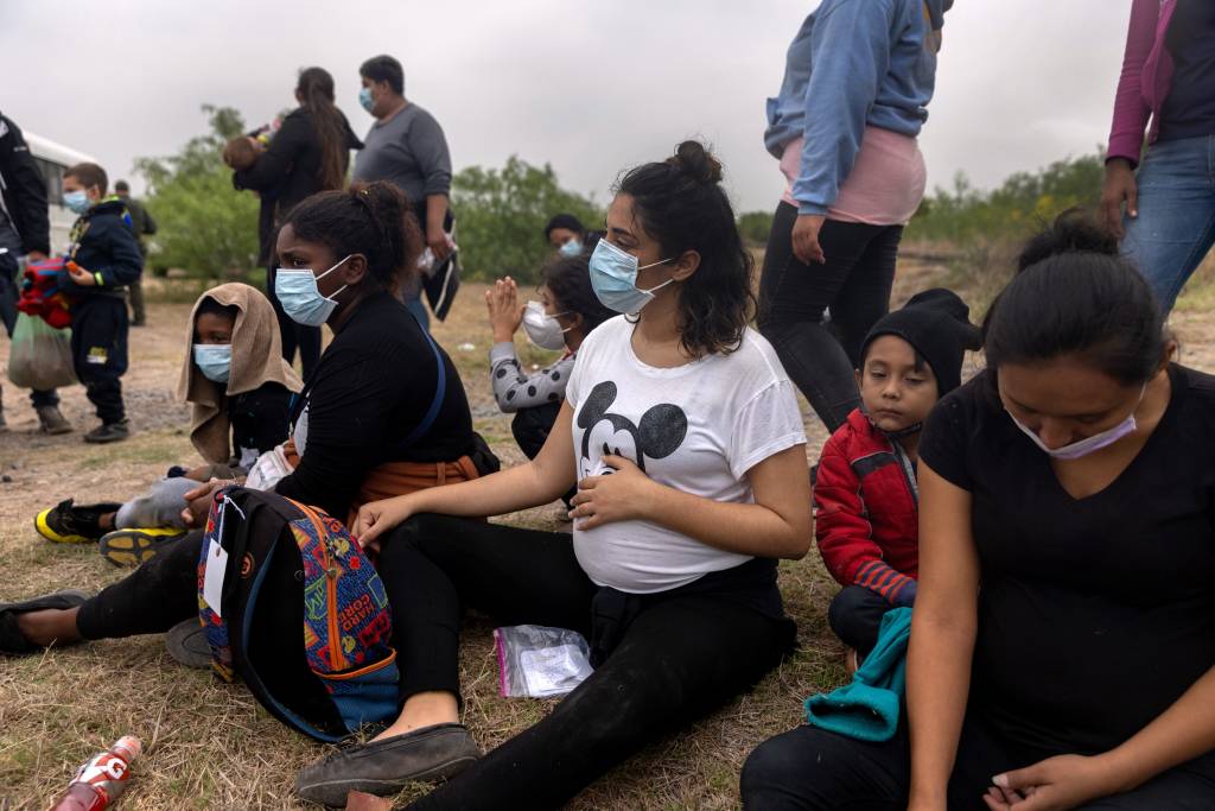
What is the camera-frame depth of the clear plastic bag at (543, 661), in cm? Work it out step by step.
Edge pixels: (497, 661), (590, 662)
Actual size across the view ≈ 24.4 cm
Size in the image = √((590 - 497)² + (662 - 661)²) = 93 px
Focal length ≈ 920 px
Distance from the camera = focal length × actual size / size in the image = 920 × 24.4 / 93 = 241.4 cm
